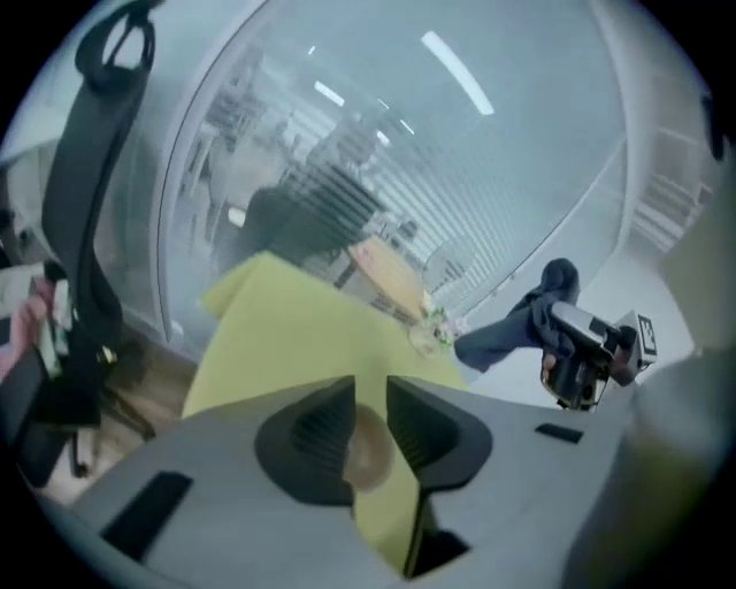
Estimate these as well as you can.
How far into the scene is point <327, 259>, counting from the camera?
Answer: 45.9 cm
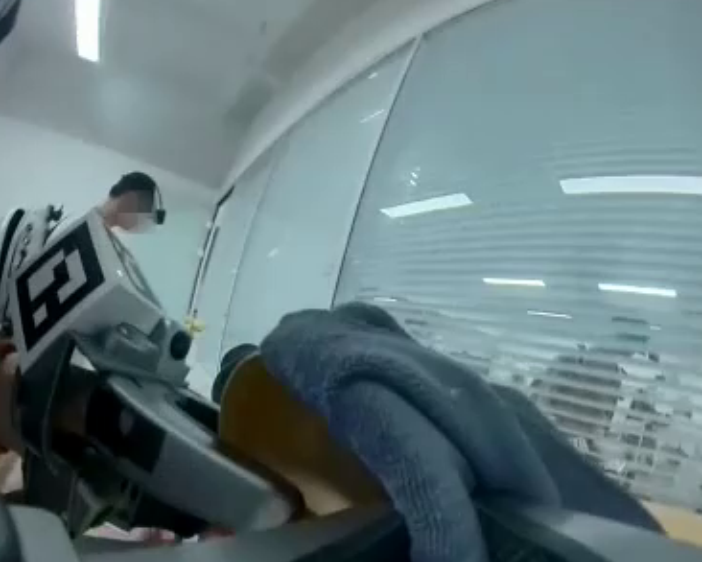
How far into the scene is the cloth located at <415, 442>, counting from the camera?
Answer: 8.0 cm
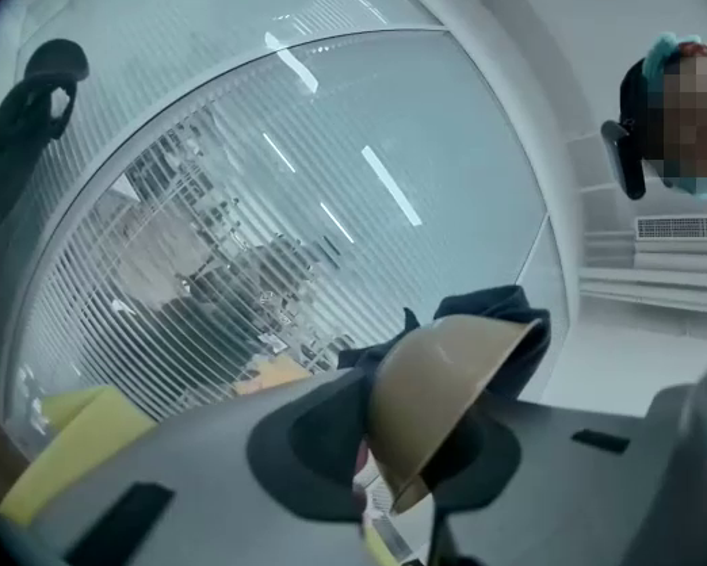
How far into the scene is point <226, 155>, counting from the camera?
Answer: 33.9 cm
